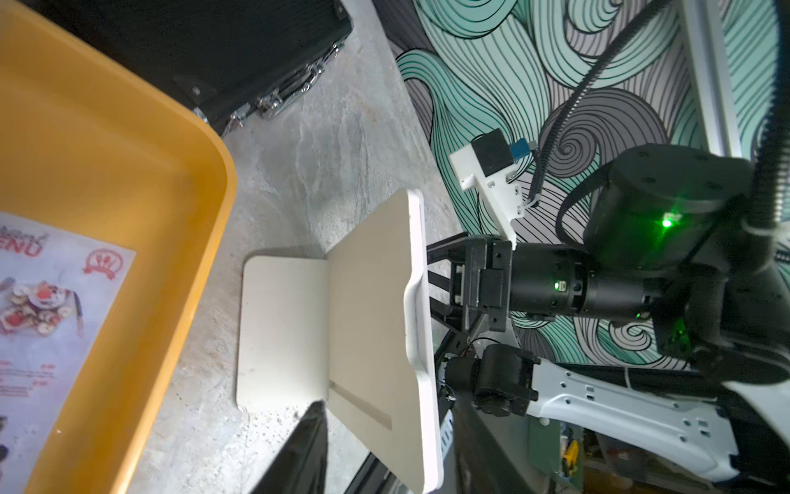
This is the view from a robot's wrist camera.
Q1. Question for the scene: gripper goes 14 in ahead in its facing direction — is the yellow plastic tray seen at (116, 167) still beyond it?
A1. No.

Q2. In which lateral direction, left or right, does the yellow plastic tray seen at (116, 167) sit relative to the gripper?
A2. left

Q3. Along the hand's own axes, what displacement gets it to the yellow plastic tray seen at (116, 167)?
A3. 9.2 in left; 1.7 in up; 7.1 in forward.

